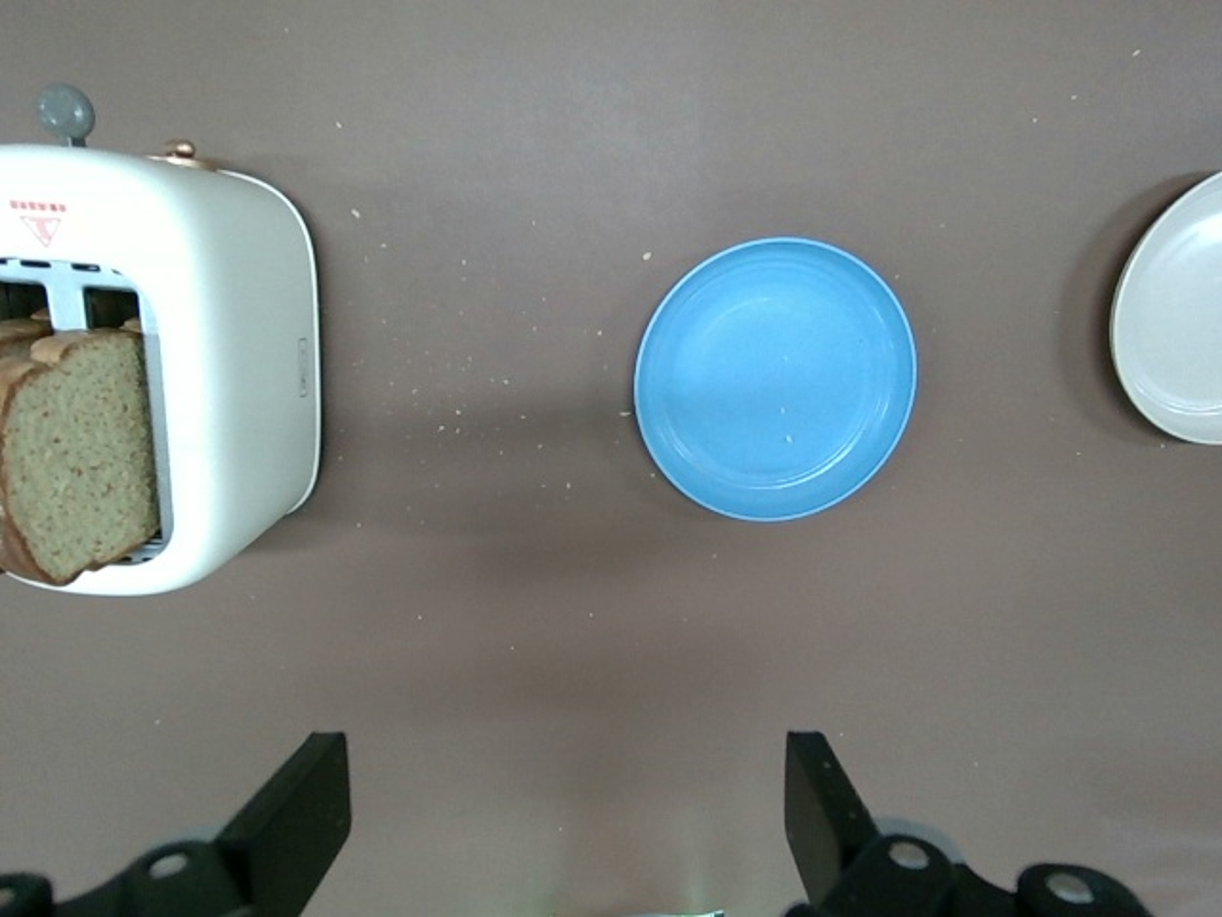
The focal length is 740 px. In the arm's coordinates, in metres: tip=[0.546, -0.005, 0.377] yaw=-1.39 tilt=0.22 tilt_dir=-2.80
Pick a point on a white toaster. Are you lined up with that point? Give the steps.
White toaster: at (239, 344)
Going straight down, the gripper lands at: (582, 393)
Error right in the picture ≈ -0.177 m
Error up in the picture ≈ 0.058 m
Picture right, in the arm's axes = (cos(yaw), sin(yaw)) = (cos(-1.39), sin(-1.39)) = (0.180, -0.984)
Picture up, in the arm's axes = (-sin(yaw), cos(yaw)) = (0.984, 0.180)
Move = error right × picture right + error up × picture up = -0.177 × (0.180, -0.984) + 0.058 × (0.984, 0.180) = (0.025, 0.185) m
New position = tip + move = (0.546, -0.005) + (0.025, 0.185) = (0.571, 0.180) m
Distance to move = √(0.025² + 0.185²) = 0.187 m
Lined up (within 0.02 m)? 0.187 ≥ 0.02, so no
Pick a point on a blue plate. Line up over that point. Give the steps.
Blue plate: at (778, 375)
Going straight down, the gripper lands at: (582, 393)
Error right in the picture ≈ 0.139 m
Error up in the picture ≈ 0.010 m
Picture right, in the arm's axes = (cos(yaw), sin(yaw)) = (cos(-1.39), sin(-1.39)) = (0.180, -0.984)
Picture up, in the arm's axes = (-sin(yaw), cos(yaw)) = (0.984, 0.180)
Move = error right × picture right + error up × picture up = 0.139 × (0.180, -0.984) + 0.010 × (0.984, 0.180) = (0.035, -0.135) m
New position = tip + move = (0.546, -0.005) + (0.035, -0.135) = (0.581, -0.140) m
Distance to move = √(0.035² + (-0.135)²) = 0.139 m
Already lined up (within 0.02 m)? 0.139 ≥ 0.02, so no
